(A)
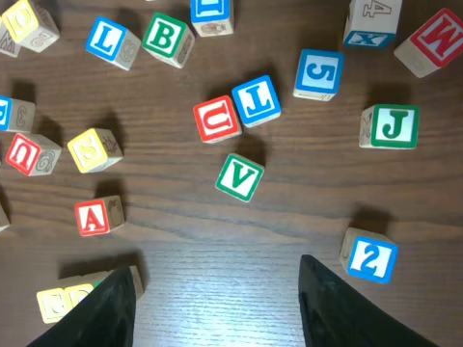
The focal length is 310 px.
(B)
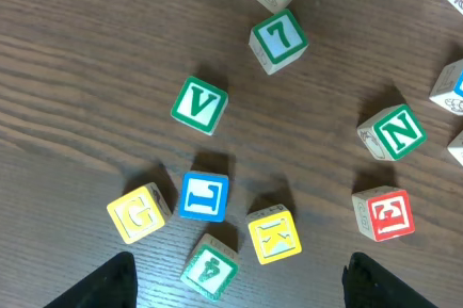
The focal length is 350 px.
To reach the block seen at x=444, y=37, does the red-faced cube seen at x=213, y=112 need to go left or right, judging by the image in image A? right
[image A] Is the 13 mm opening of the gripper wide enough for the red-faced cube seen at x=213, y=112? no
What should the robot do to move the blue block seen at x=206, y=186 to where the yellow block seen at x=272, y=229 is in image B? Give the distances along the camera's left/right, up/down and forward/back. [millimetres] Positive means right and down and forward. 44, 29, 1
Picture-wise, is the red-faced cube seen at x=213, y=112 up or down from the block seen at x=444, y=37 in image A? down
